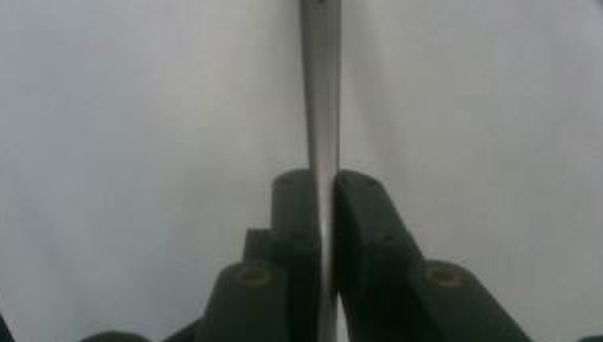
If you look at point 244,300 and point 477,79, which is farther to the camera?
point 477,79

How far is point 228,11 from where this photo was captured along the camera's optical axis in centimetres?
14.3

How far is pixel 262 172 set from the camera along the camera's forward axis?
0.14 metres

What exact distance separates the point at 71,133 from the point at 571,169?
0.540ft

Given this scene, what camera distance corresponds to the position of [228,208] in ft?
0.47

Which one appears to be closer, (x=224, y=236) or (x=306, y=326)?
(x=306, y=326)

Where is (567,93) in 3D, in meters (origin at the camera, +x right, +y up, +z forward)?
(0.087, 0.025, 0.146)

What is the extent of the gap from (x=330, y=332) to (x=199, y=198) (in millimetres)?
69

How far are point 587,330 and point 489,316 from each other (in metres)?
0.11

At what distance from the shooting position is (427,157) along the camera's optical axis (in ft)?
0.47

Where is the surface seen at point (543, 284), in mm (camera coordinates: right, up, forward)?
(79, -37, 145)

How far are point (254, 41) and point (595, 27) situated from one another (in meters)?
0.11

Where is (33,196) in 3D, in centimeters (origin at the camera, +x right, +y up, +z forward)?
(-8.8, -0.8, 13.9)

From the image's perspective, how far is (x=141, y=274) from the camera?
0.14 meters

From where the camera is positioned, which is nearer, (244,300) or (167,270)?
(244,300)

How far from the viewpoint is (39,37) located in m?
0.14

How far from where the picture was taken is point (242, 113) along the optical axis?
0.14 m

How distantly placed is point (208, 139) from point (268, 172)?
0.02 m

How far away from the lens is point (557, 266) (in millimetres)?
145

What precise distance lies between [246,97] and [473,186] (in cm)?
8.0

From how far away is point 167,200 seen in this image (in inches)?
5.55
